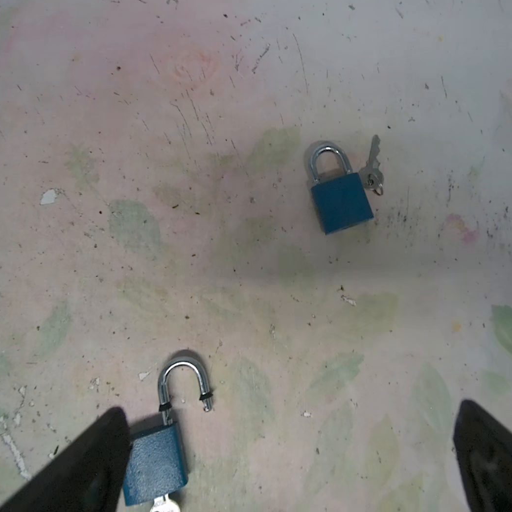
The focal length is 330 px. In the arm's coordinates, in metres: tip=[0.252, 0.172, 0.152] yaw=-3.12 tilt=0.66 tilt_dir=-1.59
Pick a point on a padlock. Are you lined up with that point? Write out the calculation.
Padlock: at (342, 207)
Where the gripper would land, going straight down: (278, 350)
Offset right in the picture ≈ 0.047 m
Offset up in the picture ≈ 0.094 m
Picture right, in the arm's axes = (cos(yaw), sin(yaw)) = (cos(-3.12), sin(-3.12)) = (-1.000, -0.022)
Picture up, in the arm's axes = (-sin(yaw), cos(yaw)) = (0.022, -1.000)
Move = offset right × picture right + offset up × picture up = 0.047 × (-1.000, -0.022) + 0.094 × (0.022, -1.000) = (-0.045, -0.095) m
Target = tip + move = (0.252, 0.172) + (-0.045, -0.095) = (0.207, 0.077) m
Length of the move = √((-0.045)² + (-0.095)²) = 0.105 m
Lined up (within 0.02 m)? 0.105 ≥ 0.02, so no
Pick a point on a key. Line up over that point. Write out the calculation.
Key: at (372, 176)
Where the gripper would land, going straight down: (278, 350)
Offset right in the picture ≈ 0.074 m
Offset up in the picture ≈ 0.119 m
Picture right, in the arm's axes = (cos(yaw), sin(yaw)) = (cos(-3.12), sin(-3.12)) = (-1.000, -0.022)
Picture up, in the arm's axes = (-sin(yaw), cos(yaw)) = (0.022, -1.000)
Move = offset right × picture right + offset up × picture up = 0.074 × (-1.000, -0.022) + 0.119 × (0.022, -1.000) = (-0.071, -0.121) m
Target = tip + move = (0.252, 0.172) + (-0.071, -0.121) = (0.181, 0.051) m
Length of the move = √((-0.071)² + (-0.121)²) = 0.140 m
Lined up already (within 0.02 m)? 0.140 ≥ 0.02, so no
